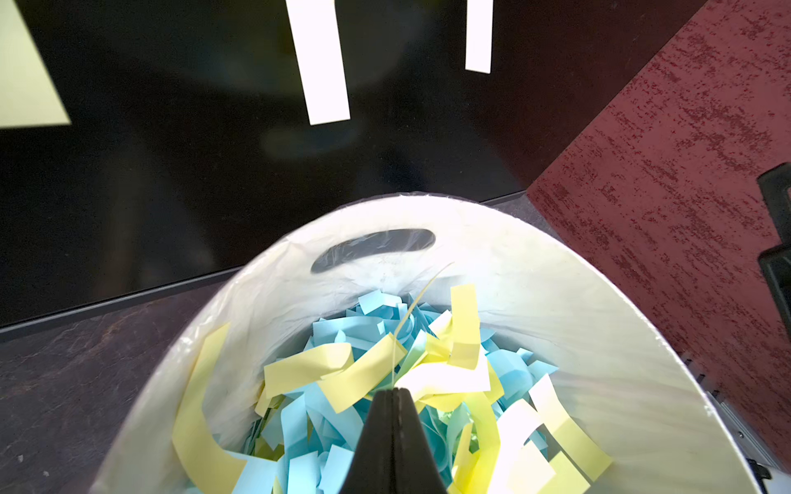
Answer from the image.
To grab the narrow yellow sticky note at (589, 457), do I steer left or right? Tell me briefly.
right
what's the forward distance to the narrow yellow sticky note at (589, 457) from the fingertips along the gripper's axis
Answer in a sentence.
I'd say 44mm.
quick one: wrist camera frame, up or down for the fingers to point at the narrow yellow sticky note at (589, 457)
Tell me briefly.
Down, toward the narrow yellow sticky note at (589, 457).
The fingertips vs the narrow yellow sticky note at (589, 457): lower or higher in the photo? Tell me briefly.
The fingertips are higher in the photo.
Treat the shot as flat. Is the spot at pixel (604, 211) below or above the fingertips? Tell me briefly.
In the shot, the spot at pixel (604, 211) is above the fingertips.
